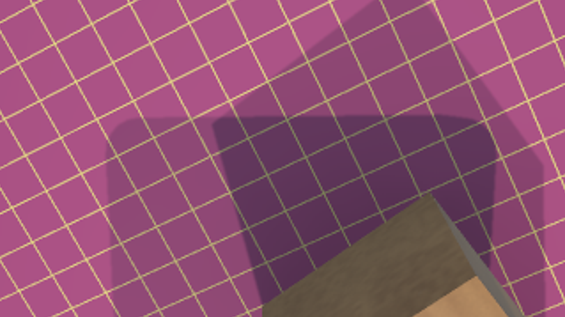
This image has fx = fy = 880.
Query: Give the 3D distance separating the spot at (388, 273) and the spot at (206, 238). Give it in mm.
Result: around 45 mm
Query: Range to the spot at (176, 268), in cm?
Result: around 20.1 cm
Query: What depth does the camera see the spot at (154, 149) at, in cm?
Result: around 19.3 cm
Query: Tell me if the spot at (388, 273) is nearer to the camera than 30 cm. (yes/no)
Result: yes
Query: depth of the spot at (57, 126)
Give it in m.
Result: around 0.191 m
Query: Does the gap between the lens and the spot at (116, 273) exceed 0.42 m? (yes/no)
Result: no
